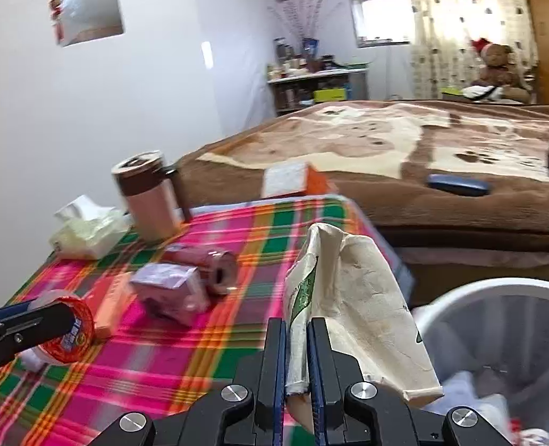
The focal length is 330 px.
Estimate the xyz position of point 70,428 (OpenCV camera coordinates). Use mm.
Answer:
(-187, 178, 209)

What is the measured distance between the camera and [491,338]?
28.1 centimetres

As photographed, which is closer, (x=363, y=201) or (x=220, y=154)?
(x=363, y=201)

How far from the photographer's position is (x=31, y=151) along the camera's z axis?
3.639 feet

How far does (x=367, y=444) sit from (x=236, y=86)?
243.6 cm

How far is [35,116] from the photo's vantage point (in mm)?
1099

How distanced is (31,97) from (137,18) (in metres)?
0.753

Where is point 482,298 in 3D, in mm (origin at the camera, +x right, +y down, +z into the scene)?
(205, 71, 270)

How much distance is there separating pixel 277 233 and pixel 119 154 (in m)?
1.375

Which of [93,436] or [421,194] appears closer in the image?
[93,436]

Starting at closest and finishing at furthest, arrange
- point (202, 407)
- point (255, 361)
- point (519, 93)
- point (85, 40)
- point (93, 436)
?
point (202, 407)
point (255, 361)
point (93, 436)
point (85, 40)
point (519, 93)

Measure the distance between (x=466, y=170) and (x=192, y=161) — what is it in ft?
2.656

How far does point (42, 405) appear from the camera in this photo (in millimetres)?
232

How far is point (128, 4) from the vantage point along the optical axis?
137.3 centimetres

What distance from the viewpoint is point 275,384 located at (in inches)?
3.14

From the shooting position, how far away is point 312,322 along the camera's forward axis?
10.8 cm

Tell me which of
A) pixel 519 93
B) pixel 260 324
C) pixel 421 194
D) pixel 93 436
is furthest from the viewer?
pixel 519 93

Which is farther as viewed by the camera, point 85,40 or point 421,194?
point 85,40

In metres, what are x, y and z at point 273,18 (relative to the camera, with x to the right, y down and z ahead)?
(-0.025, -1.824, 2.510)

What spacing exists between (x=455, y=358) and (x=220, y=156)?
901 mm

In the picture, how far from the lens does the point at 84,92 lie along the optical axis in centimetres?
129.3

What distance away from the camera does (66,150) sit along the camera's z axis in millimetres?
1265

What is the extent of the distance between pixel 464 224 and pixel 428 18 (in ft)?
7.643
